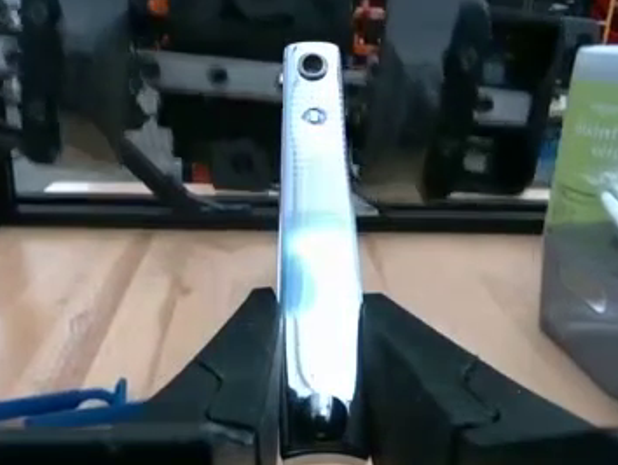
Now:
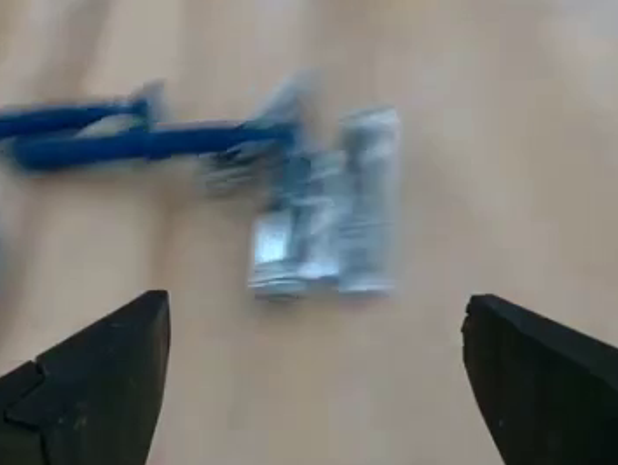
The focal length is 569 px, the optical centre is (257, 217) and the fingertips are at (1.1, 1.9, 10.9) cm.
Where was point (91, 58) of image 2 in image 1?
[90, 363]
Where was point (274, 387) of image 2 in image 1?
out of view
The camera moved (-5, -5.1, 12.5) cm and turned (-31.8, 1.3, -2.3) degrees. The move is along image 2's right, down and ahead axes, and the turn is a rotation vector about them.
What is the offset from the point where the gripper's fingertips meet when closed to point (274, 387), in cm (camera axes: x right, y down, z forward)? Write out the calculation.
Match in image 1: out of view, so can't triangulate
Depth ≈ 17.0 cm
Right of the camera = (x − centre x) × depth / focal length = (274 − 257) × 17.0 / 569 = 0.5 cm
Down from the camera = (y − centre y) × depth / focal length = (387 − 217) × 17.0 / 569 = 5.1 cm
Offset = (right, down, depth) − fingertips = (0.5, 5.1, 17.0) − (1.1, 1.9, 10.9) = (-0.6, 3.2, 6.1) cm
Would the fingertips close on that exact spot? no
